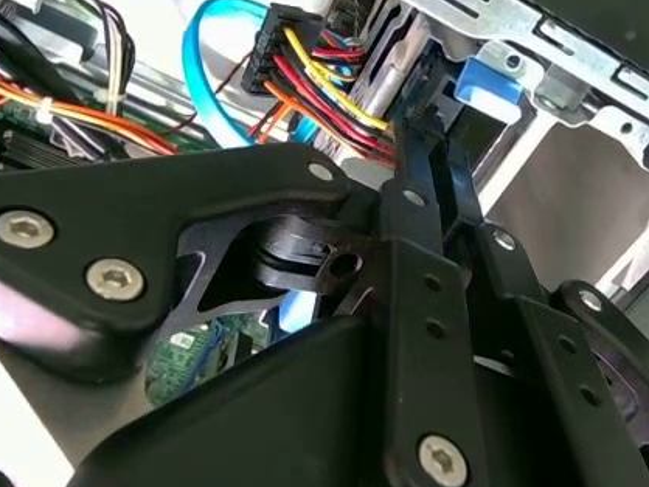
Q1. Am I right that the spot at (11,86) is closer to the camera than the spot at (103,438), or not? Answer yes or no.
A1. no

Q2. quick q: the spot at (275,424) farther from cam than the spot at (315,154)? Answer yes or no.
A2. no

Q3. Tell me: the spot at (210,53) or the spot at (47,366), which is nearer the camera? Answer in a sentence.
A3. The spot at (47,366) is closest.

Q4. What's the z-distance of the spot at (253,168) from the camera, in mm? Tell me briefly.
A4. 104 mm from the camera.

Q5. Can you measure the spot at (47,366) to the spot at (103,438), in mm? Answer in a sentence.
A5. It comes to 11 mm.

